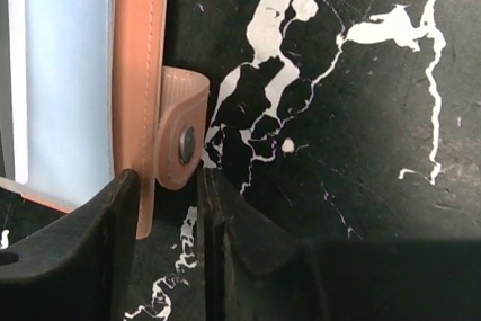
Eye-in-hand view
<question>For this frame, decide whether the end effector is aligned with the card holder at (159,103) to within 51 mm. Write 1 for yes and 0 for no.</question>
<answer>1</answer>
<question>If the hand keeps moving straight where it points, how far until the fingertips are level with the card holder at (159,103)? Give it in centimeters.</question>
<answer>1.4</answer>
